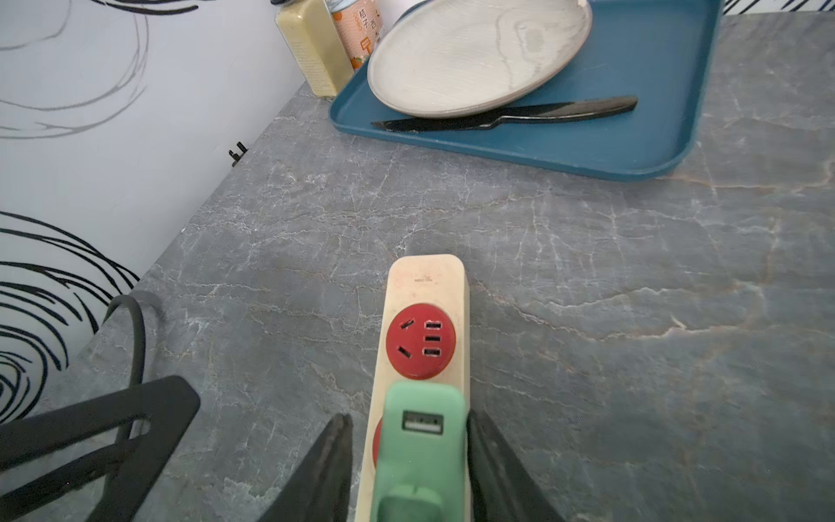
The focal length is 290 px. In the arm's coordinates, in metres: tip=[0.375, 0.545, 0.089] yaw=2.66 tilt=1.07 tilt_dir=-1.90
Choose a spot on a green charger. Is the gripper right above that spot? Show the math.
Green charger: at (422, 456)
Where the gripper would land: (410, 427)
Gap right in the picture ≈ 0.005 m
Gap up in the picture ≈ -0.008 m
Picture right, in the arm's axes = (cos(yaw), sin(yaw)) = (cos(2.66), sin(2.66)) = (-0.886, 0.463)
Picture up, in the arm's axes = (-sin(yaw), cos(yaw)) = (-0.463, -0.886)
Move = gap right × picture right + gap up × picture up = 0.005 × (-0.886, 0.463) + (-0.008) × (-0.463, -0.886) = (-0.001, 0.009) m
Goal = tip + move = (0.375, 0.545) + (-0.001, 0.009) = (0.374, 0.554) m
Distance to move = √((-0.001)² + 0.009²) = 0.009 m
Lined up (within 0.02 m)? 0.009 < 0.02, so yes
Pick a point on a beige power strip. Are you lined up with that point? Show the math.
Beige power strip: at (424, 281)
Where the gripper would land: (410, 427)
Gap right in the picture ≈ -0.003 m
Gap up in the picture ≈ 0.073 m
Picture right, in the arm's axes = (cos(yaw), sin(yaw)) = (cos(2.66), sin(2.66)) = (-0.886, 0.463)
Picture up, in the arm's axes = (-sin(yaw), cos(yaw)) = (-0.463, -0.886)
Move = gap right × picture right + gap up × picture up = -0.003 × (-0.886, 0.463) + 0.073 × (-0.463, -0.886) = (-0.031, -0.066) m
Goal = tip + move = (0.375, 0.545) + (-0.031, -0.066) = (0.344, 0.479) m
Distance to move = √((-0.031)² + (-0.066)²) = 0.073 m
Lined up (within 0.02 m)? 0.073 ≥ 0.02, so no
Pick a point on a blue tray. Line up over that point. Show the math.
Blue tray: at (632, 150)
Where the gripper would land: (410, 427)
Gap right in the picture ≈ 0.139 m
Gap up in the picture ≈ 0.159 m
Picture right, in the arm's axes = (cos(yaw), sin(yaw)) = (cos(2.66), sin(2.66)) = (-0.886, 0.463)
Picture up, in the arm's axes = (-sin(yaw), cos(yaw)) = (-0.463, -0.886)
Move = gap right × picture right + gap up × picture up = 0.139 × (-0.886, 0.463) + 0.159 × (-0.463, -0.886) = (-0.197, -0.077) m
Goal = tip + move = (0.375, 0.545) + (-0.197, -0.077) = (0.178, 0.468) m
Distance to move = √((-0.197)² + (-0.077)²) = 0.212 m
Lined up to begin with (within 0.02 m)? 0.212 ≥ 0.02, so no
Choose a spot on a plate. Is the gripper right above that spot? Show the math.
Plate: at (475, 55)
Where the gripper would land: (410, 427)
Gap right in the picture ≈ 0.051 m
Gap up in the picture ≈ 0.306 m
Picture right, in the arm's axes = (cos(yaw), sin(yaw)) = (cos(2.66), sin(2.66)) = (-0.886, 0.463)
Picture up, in the arm's axes = (-sin(yaw), cos(yaw)) = (-0.463, -0.886)
Move = gap right × picture right + gap up × picture up = 0.051 × (-0.886, 0.463) + 0.306 × (-0.463, -0.886) = (-0.187, -0.248) m
Goal = tip + move = (0.375, 0.545) + (-0.187, -0.248) = (0.188, 0.297) m
Distance to move = √((-0.187)² + (-0.248)²) = 0.311 m
Lined up (within 0.02 m)? 0.311 ≥ 0.02, so no
